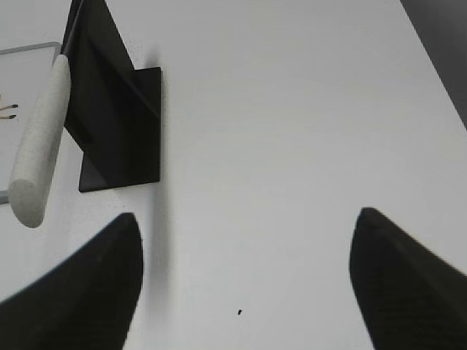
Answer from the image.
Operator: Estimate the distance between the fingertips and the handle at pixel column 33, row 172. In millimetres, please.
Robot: The handle at pixel column 33, row 172 is 172 millimetres away.
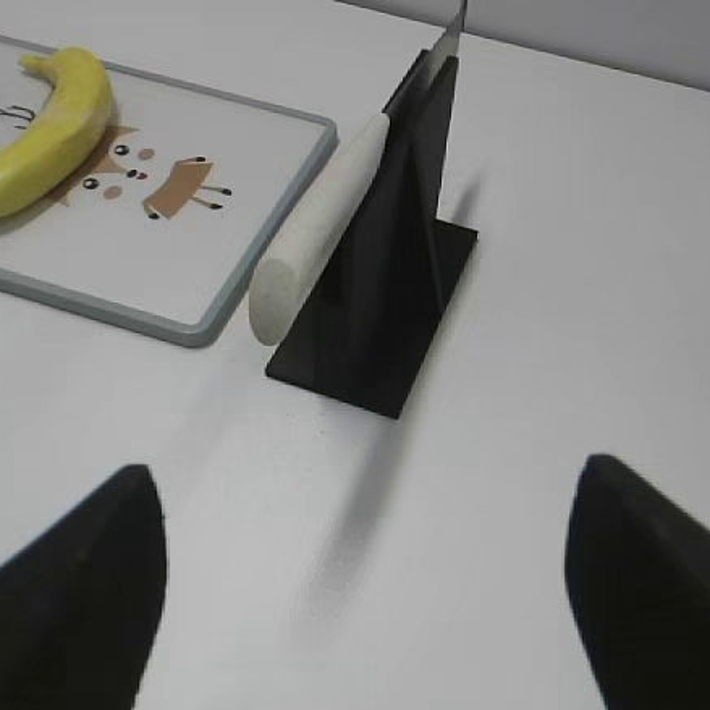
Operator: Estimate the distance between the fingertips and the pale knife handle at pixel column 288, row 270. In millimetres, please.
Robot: The pale knife handle at pixel column 288, row 270 is 170 millimetres away.
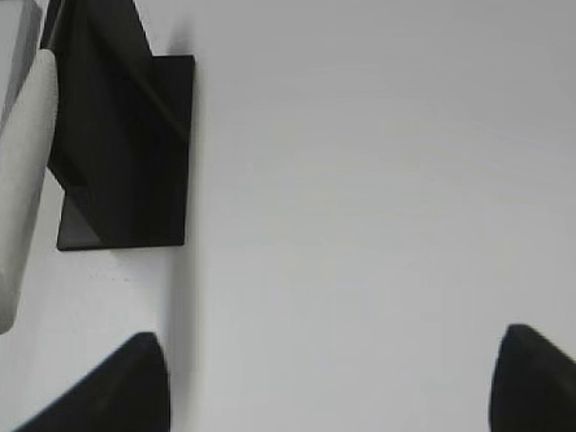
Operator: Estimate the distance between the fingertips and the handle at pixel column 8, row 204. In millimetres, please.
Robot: The handle at pixel column 8, row 204 is 185 millimetres away.
